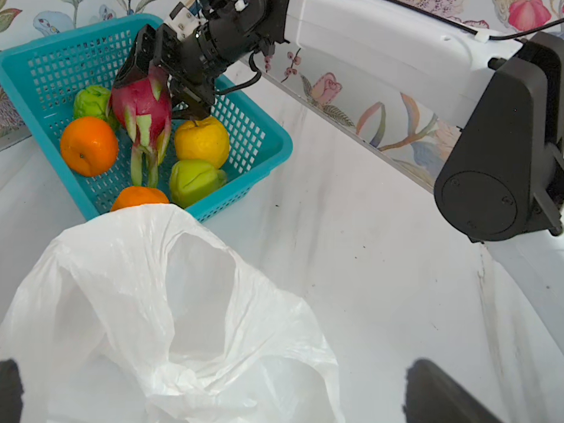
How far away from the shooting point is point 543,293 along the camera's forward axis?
0.349m

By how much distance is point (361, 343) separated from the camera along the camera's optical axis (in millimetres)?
499

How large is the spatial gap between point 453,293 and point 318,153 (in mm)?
258

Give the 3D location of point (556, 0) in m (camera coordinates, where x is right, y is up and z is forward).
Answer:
(0.325, 0.241, 0.517)

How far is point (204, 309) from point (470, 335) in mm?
373

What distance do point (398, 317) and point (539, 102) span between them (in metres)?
0.318

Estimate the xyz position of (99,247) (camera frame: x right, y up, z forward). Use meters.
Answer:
(-0.114, -0.021, 0.237)

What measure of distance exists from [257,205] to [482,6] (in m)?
0.393

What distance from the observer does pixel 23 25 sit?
47.9 cm

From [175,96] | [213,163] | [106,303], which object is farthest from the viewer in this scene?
[213,163]

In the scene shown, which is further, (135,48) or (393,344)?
(393,344)

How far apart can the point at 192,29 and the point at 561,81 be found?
0.363 metres

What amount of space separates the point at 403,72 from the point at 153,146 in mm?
299

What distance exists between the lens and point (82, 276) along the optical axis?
0.737 feet

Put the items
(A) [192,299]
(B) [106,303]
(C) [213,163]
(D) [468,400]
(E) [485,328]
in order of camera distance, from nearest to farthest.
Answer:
(D) [468,400], (B) [106,303], (A) [192,299], (C) [213,163], (E) [485,328]

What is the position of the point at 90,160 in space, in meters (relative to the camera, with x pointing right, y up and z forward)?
(-0.248, 0.061, 0.476)

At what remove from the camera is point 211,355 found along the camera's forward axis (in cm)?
31.1

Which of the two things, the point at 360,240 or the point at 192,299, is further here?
the point at 360,240

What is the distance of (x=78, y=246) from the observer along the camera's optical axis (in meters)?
0.228

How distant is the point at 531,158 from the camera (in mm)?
285

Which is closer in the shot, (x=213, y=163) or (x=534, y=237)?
(x=534, y=237)

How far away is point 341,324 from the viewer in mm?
505

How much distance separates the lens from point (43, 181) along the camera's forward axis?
0.495 m
